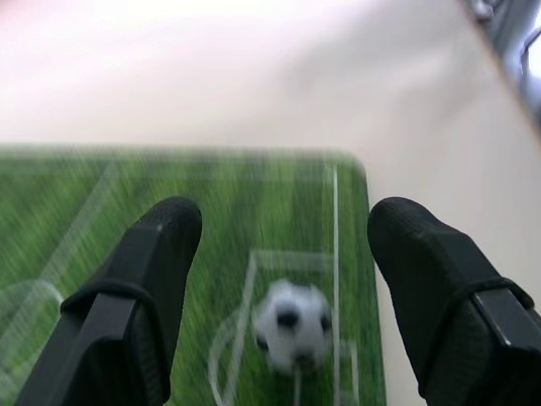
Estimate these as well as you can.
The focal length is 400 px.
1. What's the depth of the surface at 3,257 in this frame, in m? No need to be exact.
Close to 0.18 m.
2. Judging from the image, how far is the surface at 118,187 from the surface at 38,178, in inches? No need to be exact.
Somewhere around 2 in.
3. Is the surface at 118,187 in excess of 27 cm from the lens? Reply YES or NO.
NO
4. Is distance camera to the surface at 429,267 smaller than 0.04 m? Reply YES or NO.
NO
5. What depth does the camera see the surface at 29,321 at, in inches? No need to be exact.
6 in or so.
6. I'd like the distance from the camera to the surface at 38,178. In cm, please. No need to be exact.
Maybe 22 cm.
